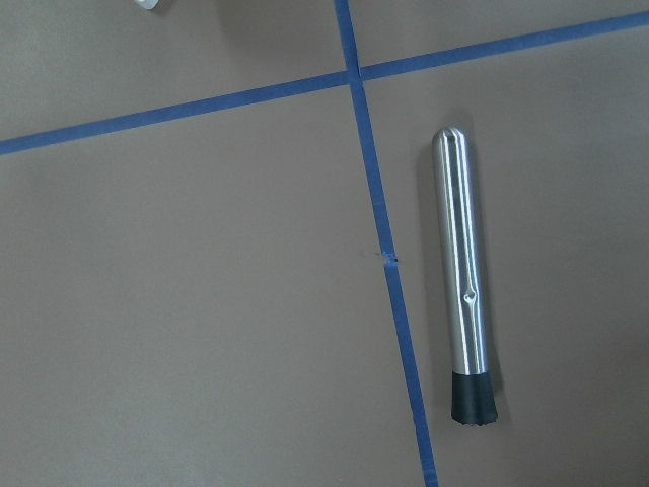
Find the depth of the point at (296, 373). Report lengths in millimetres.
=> Around 356 mm.
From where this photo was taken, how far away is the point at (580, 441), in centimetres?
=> It's roughly 35.7 cm from the lens.
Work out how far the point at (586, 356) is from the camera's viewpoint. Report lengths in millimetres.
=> 352 mm.
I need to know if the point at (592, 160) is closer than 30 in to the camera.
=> Yes.
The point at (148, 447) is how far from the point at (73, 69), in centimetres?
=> The distance is about 28.8 cm.
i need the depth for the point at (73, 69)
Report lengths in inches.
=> The point at (73, 69) sits about 13.5 in away.
